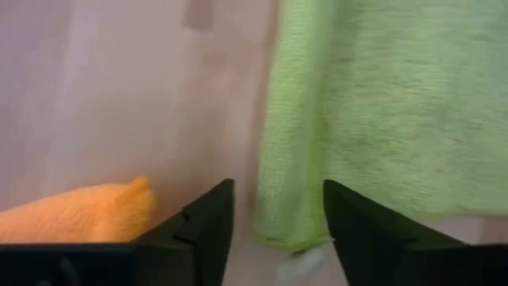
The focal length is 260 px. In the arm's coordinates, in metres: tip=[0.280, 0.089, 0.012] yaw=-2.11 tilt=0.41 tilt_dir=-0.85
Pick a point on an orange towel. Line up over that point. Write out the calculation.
Orange towel: pixel (79, 210)
Where the gripper would land: (279, 190)
Error right in the picture ≈ -0.073 m
Error up in the picture ≈ -0.004 m
Picture right, in the arm's axes = (cos(yaw), sin(yaw)) = (cos(-2.11), sin(-2.11)) = (-0.513, -0.858)
Picture up, in the arm's axes = (-sin(yaw), cos(yaw)) = (0.858, -0.513)
Move = error right * picture right + error up * picture up = -0.073 * (-0.513, -0.858) + (-0.004) * (0.858, -0.513) = (0.034, 0.065) m
New position = tip + move = (0.280, 0.089) + (0.034, 0.065) = (0.314, 0.154) m
Length of the move = sqrt(0.034^2 + 0.065^2) = 0.073 m
Lined up to begin with (within 0.02 m)? 0.073 >= 0.02, so no
